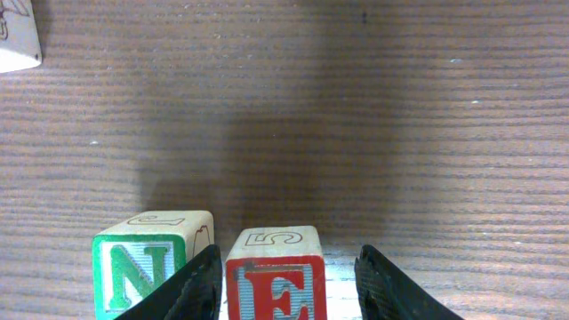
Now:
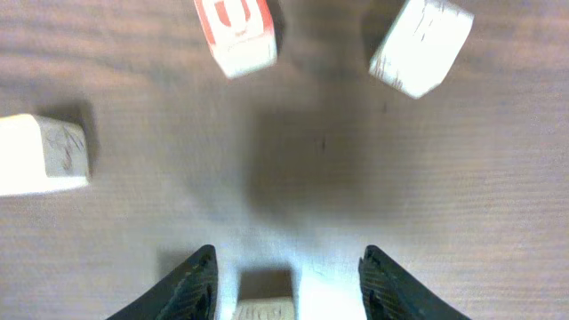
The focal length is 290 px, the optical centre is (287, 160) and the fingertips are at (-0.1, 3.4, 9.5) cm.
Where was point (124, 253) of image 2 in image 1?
[95, 164]
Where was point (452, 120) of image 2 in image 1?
out of view
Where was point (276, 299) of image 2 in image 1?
[296, 226]
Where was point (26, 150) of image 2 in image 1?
out of view
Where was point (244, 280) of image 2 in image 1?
[249, 211]
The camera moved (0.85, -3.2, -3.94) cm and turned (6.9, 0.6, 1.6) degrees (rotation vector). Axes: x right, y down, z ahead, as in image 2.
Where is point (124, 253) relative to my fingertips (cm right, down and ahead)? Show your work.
Same point in image 1: (95, 164)
Lens distortion: small
Corrected for the turn = (95, 164) rotated by (-6.9, -0.6, -1.6) degrees = (89, 205)
Disparity in y = 205 - 253 = -48 px
Pixels from centre = 205 - 160 = 45 px
Depth = (focal length * move down - pixels from centre * move ahead) / disparity = (290 * (-3.2) - 45 * (-3.94)) / (-48) = (-928 - (-177.3)) / (-48) = -750.7 / (-48) = 15.6 cm
Right of the camera: about -8.9 cm
Down from the camera: about 5.1 cm
From the fingertips = (right, down, depth) - fingertips = (-8.9, 5.1, 15.6) - (-0.1, 3.4, 9.5) = (-8.8, 1.7, 6.1) cm
Is that point where the fingertips would close? no
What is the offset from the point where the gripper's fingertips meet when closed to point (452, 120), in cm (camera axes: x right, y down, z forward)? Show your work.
Same point in image 1: out of view, so can't triangulate
Depth: about 15.3 cm
Right of the camera = (x - centre x) * depth / focal length = (452 - 287) * 15.3 / 290 = 8.7 cm
Down from the camera = (y - centre y) * depth / focal length = (120 - 160) * 15.3 / 290 = -2.1 cm
From the fingertips = (right, down, depth) - fingertips = (8.7, -2.1, 15.3) - (-0.1, 3.4, 9.5) = (8.8, -5.5, 5.8) cm
Is that point where the fingertips would close? no
